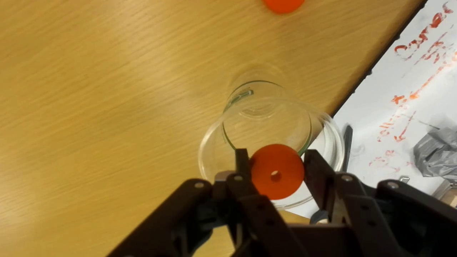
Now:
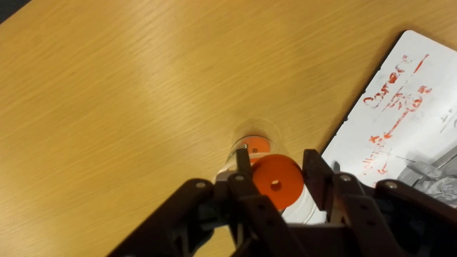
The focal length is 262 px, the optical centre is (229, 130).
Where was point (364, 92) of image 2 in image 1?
[397, 38]
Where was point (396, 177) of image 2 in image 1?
[413, 147]
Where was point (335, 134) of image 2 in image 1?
[353, 91]
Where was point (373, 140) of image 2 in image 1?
[396, 101]
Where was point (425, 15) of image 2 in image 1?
out of view
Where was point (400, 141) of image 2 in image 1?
[427, 103]
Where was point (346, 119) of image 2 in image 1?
[369, 73]
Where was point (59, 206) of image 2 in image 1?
[14, 167]
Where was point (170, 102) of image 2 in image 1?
[149, 40]
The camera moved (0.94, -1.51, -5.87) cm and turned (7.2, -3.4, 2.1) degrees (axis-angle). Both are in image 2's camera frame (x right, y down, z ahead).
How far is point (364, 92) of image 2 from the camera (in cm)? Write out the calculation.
Same point in image 1: (397, 38)
Lens distortion: small
Without the rotation = (397, 38) rotated by (-7.2, 3.4, -2.1) degrees = (410, 64)
Parallax in x = 410 - 364 = 46 px
Pixels from centre = 410 - 229 = 181 px
Depth = (focal length * move right - pixels from centre * move ahead) / parallax = (262 * 0.94 - 181 * (-5.87)) / 46 = (246.28 - (-1062.47)) / 46 = 1308.75 / 46 = 28.5 cm
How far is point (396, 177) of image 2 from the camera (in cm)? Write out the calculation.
Same point in image 1: (413, 147)
Lens distortion: small
Without the rotation = (413, 147) rotated by (-7.2, 3.4, -2.1) degrees = (441, 175)
Parallax in x = 441 - 396 = 45 px
Pixels from centre = 441 - 229 = 212 px
Depth = (focal length * move right - pixels from centre * move ahead) / parallax = (262 * 0.94 - 212 * (-5.87)) / 45 = (246.28 - (-1244.44)) / 45 = 1490.72 / 45 = 33.1 cm
